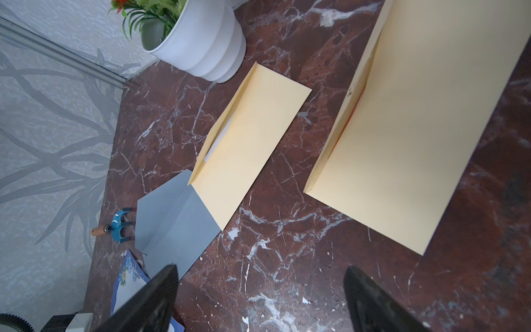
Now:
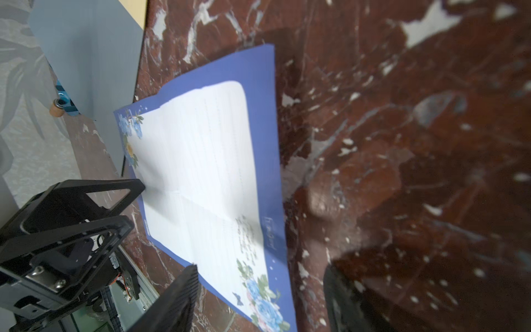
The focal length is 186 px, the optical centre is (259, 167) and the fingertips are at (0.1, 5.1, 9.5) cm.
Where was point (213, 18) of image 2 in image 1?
[268, 248]
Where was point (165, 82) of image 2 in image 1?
[229, 261]
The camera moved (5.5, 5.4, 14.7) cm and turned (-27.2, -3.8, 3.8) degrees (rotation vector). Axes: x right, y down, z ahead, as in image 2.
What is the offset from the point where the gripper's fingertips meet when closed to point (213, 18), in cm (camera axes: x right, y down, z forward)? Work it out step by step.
In image 1: (268, 248)
Lens distortion: small, but non-square pixels can throw off triangulation
Depth by eye ≈ 10.4 cm
Right of the camera ≈ -2.6 cm
Down from the camera ≈ -7.8 cm
Offset = (right, down, depth) - fingertips = (-2.6, -7.8, 10.4) - (0.1, 5.1, 9.5) = (-2.7, -12.9, 0.9) cm
Between the fingers? no
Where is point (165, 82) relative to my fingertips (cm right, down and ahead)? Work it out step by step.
In image 1: (229, 261)
Lens distortion: small, but non-square pixels can throw off triangulation
Depth by eye ≈ 14.7 cm
Right of the camera ≈ -7.4 cm
Down from the camera ≈ -6.2 cm
Offset = (right, down, depth) - fingertips = (-7.4, -6.2, 14.7) - (0.1, 5.1, 9.5) = (-7.5, -11.3, 5.2) cm
Between the fingers? no
